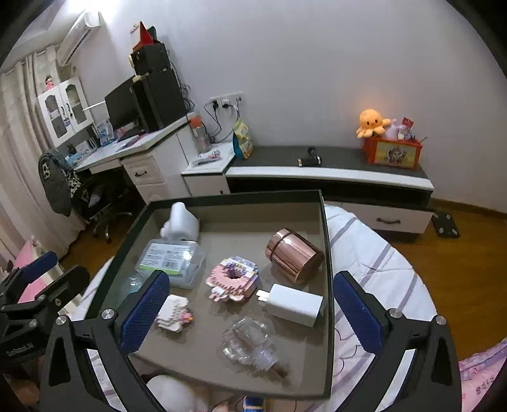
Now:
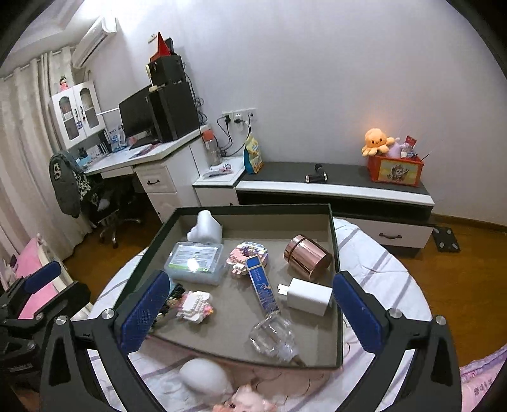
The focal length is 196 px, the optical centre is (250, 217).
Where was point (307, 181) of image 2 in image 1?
[300, 164]
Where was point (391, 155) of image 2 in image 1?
[388, 136]
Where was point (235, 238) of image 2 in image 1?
[215, 232]
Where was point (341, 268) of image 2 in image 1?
[335, 268]
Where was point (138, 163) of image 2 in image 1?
[125, 155]
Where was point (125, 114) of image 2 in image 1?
[112, 107]
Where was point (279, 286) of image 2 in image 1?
[259, 292]
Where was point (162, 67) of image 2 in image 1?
[145, 57]
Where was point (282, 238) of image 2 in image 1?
[266, 231]
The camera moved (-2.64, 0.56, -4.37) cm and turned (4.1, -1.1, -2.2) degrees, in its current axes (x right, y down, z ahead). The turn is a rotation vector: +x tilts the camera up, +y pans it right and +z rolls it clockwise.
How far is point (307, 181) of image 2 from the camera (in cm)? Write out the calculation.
Match in image 1: (300, 164)
Lens distortion: small
With the camera's turn undone = (300, 164) rotated by (-4.1, 1.1, 2.2) degrees = (305, 181)
Parallax in x = 305 − 307 = -2 px, too small to triangulate
Estimated depth ≈ 101.2 cm
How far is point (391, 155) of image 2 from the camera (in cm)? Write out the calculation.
Match in image 1: (388, 136)
Lens distortion: too large to triangulate
Estimated depth ≈ 81.7 cm
